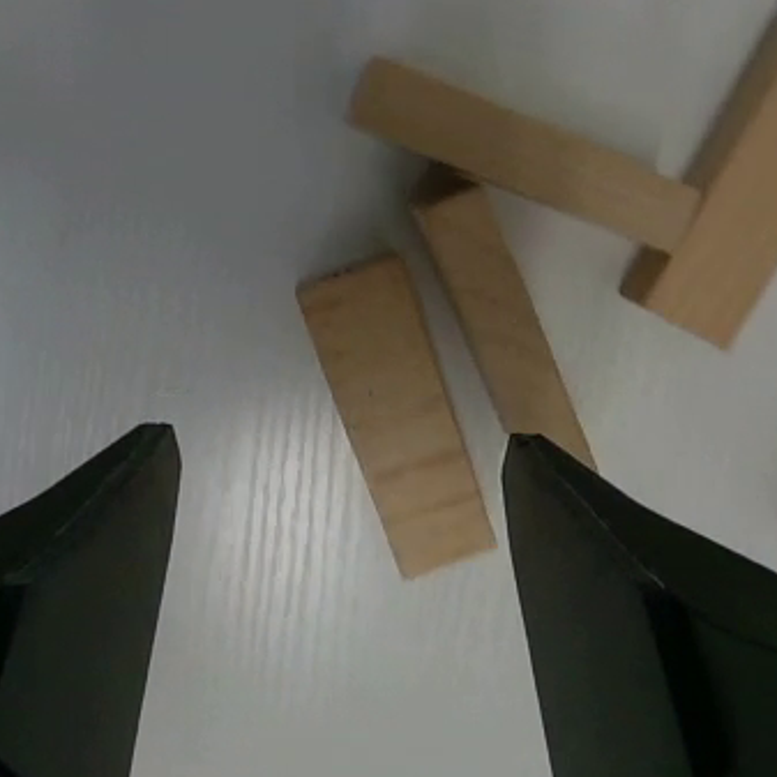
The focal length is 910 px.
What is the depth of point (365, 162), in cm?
20.9
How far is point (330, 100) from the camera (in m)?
0.20
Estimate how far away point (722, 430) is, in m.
0.23
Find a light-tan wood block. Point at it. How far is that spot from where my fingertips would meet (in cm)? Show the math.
Where the fingertips would meet: pixel (331, 466), depth ≈ 14.9 cm
Light-tan wood block: pixel (513, 151), depth ≈ 18.9 cm
Ahead = object depth − fingertip depth = 18.9 − 14.9 = 4.0 cm
Right of the fingertips ≈ 3.7 cm
Down from the fingertips ≈ -6.0 cm
Straight-line distance = √(ahead² + right² + down²) = √(4.0² + 3.7² + (-6.0)²) = 8.1 cm
